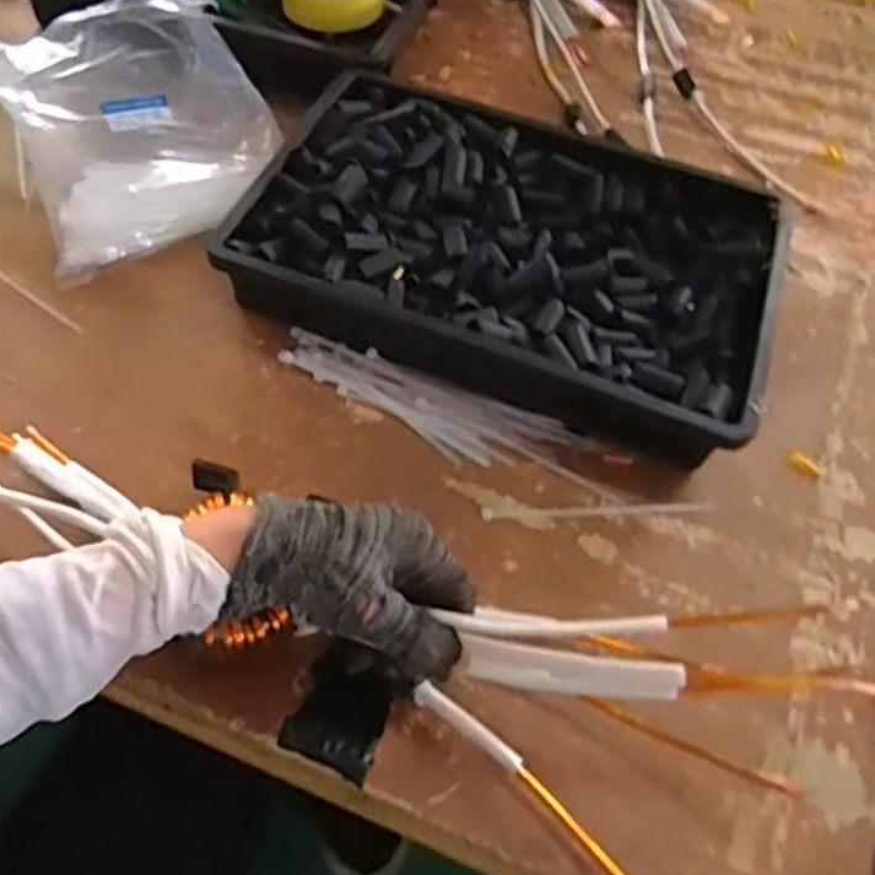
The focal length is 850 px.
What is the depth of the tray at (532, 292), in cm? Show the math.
Edge pixels: (244, 194), (768, 369)
Actual span ≈ 40.9 cm
Span in pixels = √((768 − 244)² + (369 − 194)²) = 552 px
Distance = focal length × actual span / span in pixels = 850 × 40.9 / 552 = 63.0 cm
